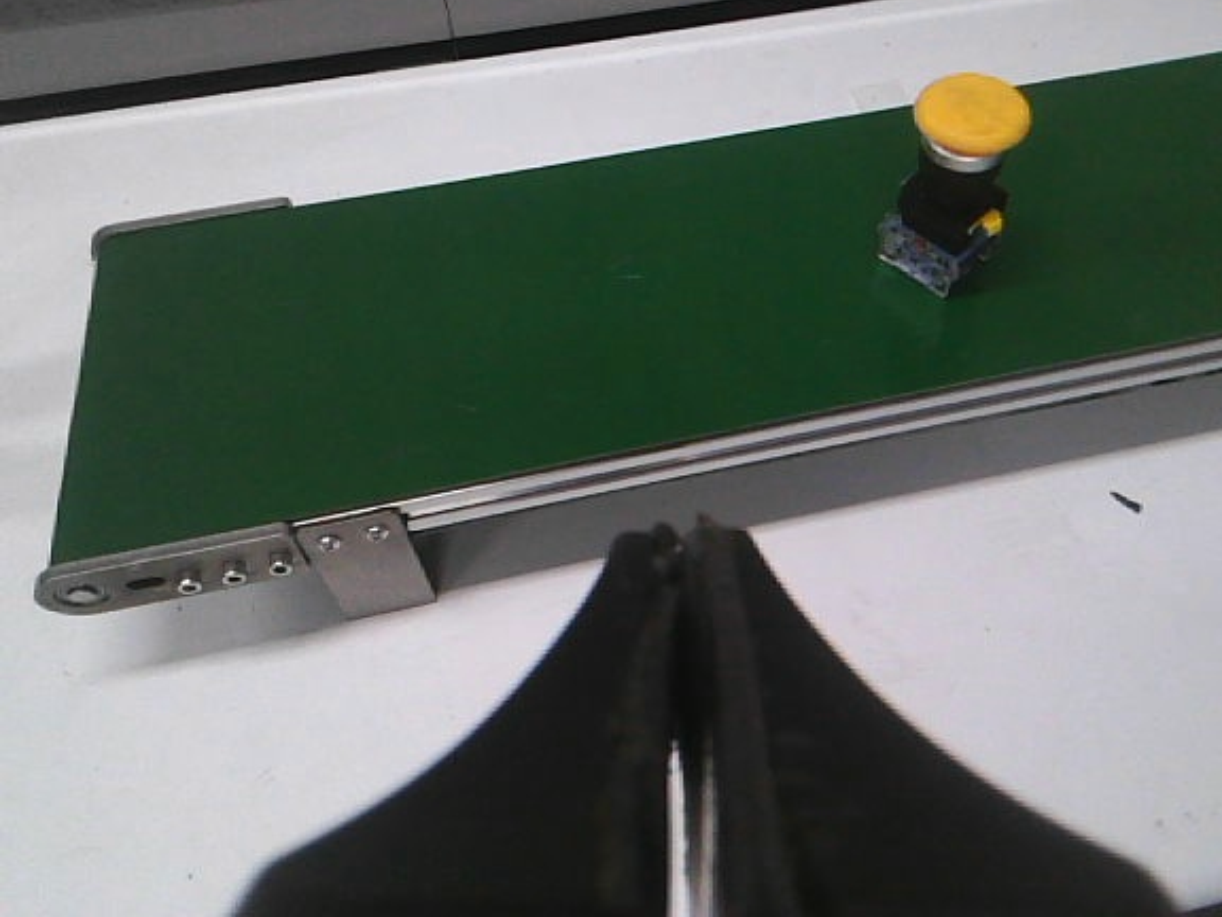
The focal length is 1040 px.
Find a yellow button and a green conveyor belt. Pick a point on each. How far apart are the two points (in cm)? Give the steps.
Yellow button: pixel (972, 115), depth ≈ 35.8 cm
Green conveyor belt: pixel (319, 359), depth ≈ 38.4 cm
Difference across the image ≈ 24.6 cm
Depth difference = 38.4 - 35.8 = 2.6 cm
Distance = sqrt(difference across the image^2 + depth difference^2) = sqrt(24.6^2 + 2.6^2) = 24.7 cm
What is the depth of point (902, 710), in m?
0.375
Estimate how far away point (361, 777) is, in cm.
36.3
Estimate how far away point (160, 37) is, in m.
0.552
